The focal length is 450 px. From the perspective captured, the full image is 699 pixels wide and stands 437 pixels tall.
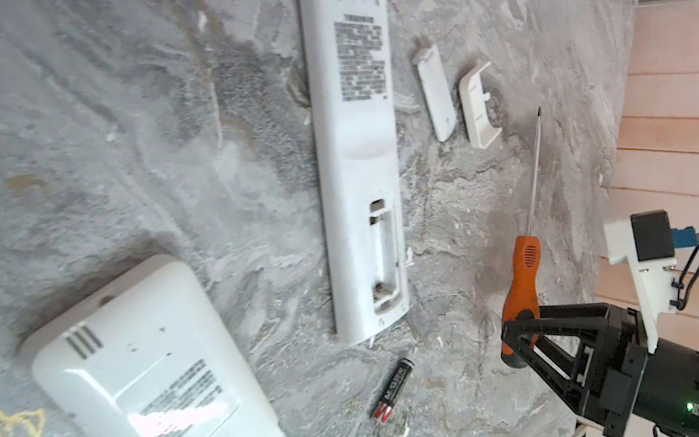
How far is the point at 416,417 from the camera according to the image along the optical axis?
1.116 feet

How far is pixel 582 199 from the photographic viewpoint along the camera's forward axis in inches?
22.27

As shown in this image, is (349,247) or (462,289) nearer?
(349,247)

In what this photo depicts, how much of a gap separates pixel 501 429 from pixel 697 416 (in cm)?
22.3

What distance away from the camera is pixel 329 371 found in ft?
0.89

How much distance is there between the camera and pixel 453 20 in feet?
1.02

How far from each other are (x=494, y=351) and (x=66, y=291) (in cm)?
35.2

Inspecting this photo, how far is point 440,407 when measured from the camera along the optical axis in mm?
365

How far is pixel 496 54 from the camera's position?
359 mm

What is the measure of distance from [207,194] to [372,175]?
0.08 meters

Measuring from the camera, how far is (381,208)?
0.835 ft

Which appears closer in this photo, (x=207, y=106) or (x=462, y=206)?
(x=207, y=106)

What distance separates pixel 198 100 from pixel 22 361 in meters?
0.10

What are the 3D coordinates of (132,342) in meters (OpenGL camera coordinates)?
(-0.071, -0.040, -0.180)

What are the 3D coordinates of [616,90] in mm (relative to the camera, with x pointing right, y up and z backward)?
(413, 187, -628)

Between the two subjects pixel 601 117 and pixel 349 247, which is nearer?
pixel 349 247

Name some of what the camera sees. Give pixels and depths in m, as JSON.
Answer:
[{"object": "long remote", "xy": [360, 156], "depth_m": 0.238}, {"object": "curved cover", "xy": [478, 107], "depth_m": 0.336}, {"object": "flat cover", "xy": [436, 92], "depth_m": 0.294}]

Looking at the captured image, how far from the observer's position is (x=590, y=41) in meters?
0.51
